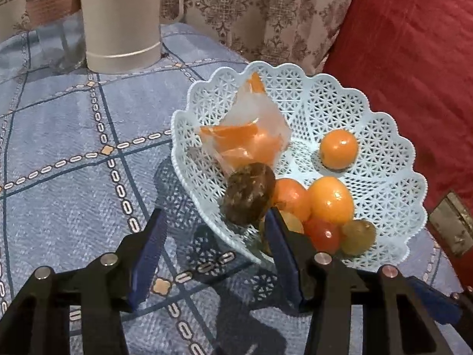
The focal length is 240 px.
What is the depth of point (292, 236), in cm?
9.1
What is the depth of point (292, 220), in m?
0.128
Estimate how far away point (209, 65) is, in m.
0.332
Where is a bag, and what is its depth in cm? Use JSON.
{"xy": [249, 129], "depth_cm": 16.0}
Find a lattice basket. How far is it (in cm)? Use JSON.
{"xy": [387, 137], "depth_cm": 19.3}
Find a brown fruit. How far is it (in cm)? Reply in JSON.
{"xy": [248, 194], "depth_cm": 13.3}
